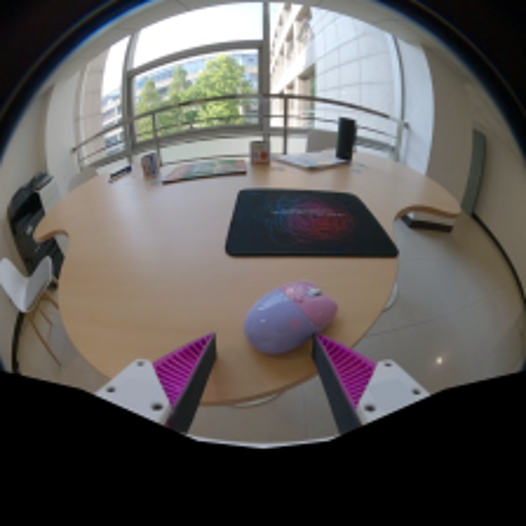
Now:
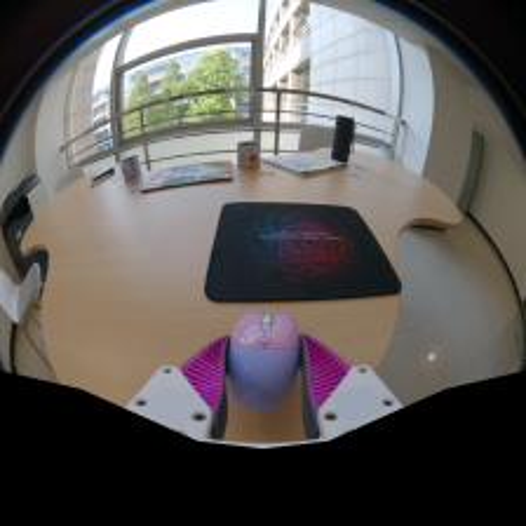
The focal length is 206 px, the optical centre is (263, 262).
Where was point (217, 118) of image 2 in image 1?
[225, 124]
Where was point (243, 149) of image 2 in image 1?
[255, 146]
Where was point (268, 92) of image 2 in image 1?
[276, 98]
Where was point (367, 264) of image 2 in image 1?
[366, 233]
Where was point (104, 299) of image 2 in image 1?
[130, 261]
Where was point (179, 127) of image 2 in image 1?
[190, 132]
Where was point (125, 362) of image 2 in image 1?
[147, 307]
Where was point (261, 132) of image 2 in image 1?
[270, 137]
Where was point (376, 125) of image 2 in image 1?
[381, 129]
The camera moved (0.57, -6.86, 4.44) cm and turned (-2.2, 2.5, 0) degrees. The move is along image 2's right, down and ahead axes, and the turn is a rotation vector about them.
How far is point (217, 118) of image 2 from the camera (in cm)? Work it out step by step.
In image 1: (225, 124)
Lens distortion: too large to triangulate
Depth by eye ≈ 153.7 cm
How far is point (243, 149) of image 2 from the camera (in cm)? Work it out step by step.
In image 1: (255, 146)
Lens distortion: too large to triangulate
Depth by eye ≈ 55.0 cm
